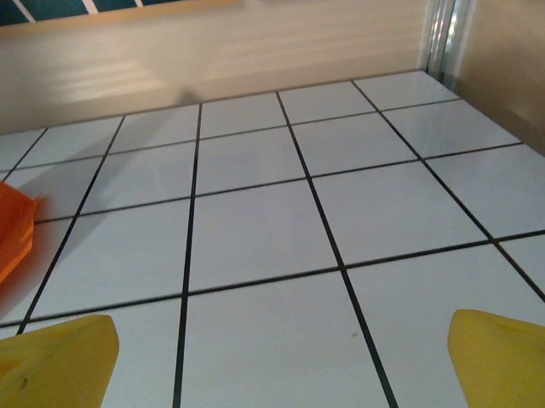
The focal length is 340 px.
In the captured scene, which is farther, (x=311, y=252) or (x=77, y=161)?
(x=77, y=161)

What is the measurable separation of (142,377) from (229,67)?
1.274ft

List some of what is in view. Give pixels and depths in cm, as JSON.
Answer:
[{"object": "plane", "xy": [15, 229], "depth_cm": 27.1}]

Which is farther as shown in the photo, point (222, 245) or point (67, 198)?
point (67, 198)

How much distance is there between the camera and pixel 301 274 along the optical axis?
8.41 inches

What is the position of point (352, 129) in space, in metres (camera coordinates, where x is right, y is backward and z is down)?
(0.083, -0.347, -0.081)

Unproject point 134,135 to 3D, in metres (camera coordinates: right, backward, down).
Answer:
(-0.159, -0.386, -0.083)

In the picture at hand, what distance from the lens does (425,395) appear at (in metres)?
0.153

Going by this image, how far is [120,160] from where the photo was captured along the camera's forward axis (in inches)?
13.65

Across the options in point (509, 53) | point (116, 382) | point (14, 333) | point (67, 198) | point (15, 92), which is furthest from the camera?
point (15, 92)

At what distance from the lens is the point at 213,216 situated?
26.5 centimetres

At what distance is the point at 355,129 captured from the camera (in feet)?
1.136

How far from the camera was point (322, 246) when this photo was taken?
22.9cm

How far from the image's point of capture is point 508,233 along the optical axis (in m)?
0.221

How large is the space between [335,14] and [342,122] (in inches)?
6.70

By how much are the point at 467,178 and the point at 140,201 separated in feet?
0.892

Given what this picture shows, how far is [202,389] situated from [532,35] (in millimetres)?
418

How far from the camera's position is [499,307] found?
18.2 cm
